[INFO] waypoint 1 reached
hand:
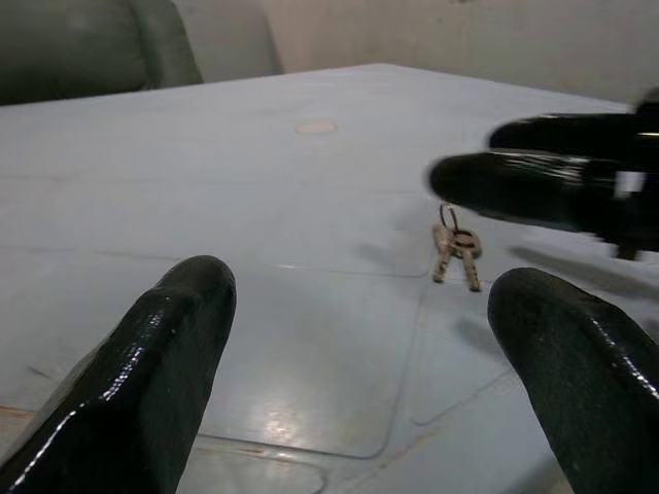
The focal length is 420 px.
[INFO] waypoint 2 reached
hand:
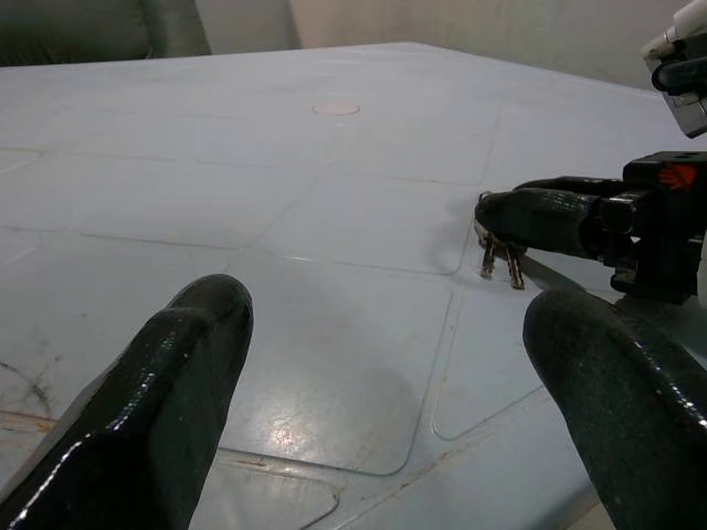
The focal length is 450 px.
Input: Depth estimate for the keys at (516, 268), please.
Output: Approx. 22 centimeters
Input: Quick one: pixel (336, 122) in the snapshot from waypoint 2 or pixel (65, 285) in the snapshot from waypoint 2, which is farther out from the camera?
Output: Pixel (336, 122) in the snapshot from waypoint 2
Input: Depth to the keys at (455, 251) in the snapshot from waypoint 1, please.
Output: Approx. 24 centimeters
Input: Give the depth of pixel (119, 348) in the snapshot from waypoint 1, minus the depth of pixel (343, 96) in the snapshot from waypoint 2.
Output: -44 centimeters
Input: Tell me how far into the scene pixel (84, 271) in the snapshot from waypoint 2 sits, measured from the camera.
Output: Approx. 22 centimeters
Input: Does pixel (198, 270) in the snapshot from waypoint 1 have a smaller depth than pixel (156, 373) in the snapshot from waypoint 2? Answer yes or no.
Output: No
